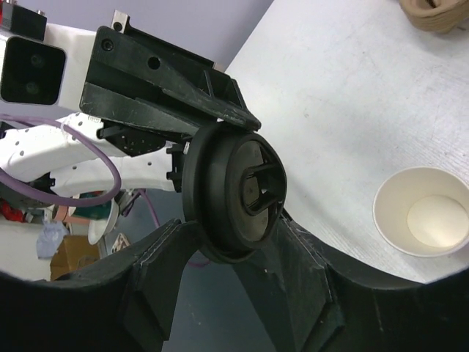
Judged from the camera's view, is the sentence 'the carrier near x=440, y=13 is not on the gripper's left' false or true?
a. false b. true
b
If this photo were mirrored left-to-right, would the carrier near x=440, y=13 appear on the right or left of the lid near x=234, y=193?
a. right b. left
b
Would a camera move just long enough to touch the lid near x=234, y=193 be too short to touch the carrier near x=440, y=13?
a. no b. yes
b
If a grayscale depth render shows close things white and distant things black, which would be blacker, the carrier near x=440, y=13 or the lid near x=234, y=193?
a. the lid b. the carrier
b
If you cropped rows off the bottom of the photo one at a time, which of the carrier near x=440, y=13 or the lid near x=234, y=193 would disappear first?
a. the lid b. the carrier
a
